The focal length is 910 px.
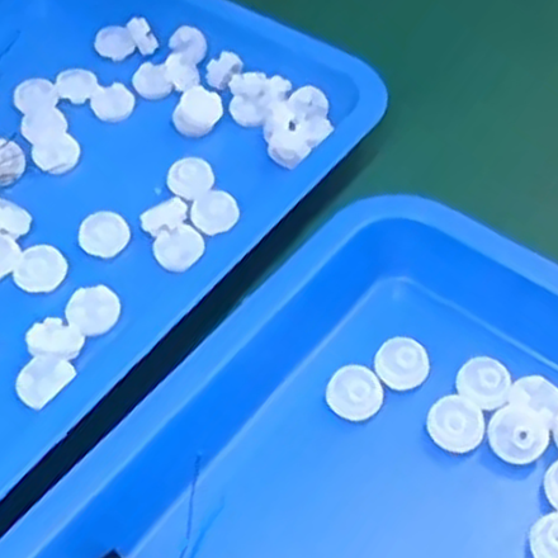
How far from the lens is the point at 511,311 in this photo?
0.372 meters

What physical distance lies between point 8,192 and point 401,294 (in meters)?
0.181

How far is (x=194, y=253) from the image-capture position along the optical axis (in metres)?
0.400

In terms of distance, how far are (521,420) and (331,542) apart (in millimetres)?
82

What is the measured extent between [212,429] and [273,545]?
0.154 feet

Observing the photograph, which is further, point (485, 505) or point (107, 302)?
point (107, 302)

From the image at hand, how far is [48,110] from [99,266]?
0.099 metres

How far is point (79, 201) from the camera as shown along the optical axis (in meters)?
0.422

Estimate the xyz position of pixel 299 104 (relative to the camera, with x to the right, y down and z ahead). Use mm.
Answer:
(10, -86, 444)

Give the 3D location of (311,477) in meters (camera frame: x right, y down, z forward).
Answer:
(0.012, 0.071, 0.343)

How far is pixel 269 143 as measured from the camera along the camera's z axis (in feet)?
1.430

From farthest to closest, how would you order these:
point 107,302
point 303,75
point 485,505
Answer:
point 303,75, point 107,302, point 485,505

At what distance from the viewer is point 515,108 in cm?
52.2

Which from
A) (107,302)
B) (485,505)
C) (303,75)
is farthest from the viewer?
(303,75)

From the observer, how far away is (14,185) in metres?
0.421

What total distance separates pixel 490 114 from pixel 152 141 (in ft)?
0.663

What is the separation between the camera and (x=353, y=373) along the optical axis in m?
0.356

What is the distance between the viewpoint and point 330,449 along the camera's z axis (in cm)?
34.9

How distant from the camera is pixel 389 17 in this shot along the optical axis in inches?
22.17

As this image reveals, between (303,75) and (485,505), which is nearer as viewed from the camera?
(485,505)

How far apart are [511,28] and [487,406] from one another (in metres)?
0.291

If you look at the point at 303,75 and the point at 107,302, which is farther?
the point at 303,75

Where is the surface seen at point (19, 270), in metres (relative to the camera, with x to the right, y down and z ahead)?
(-0.107, -0.004, 0.391)
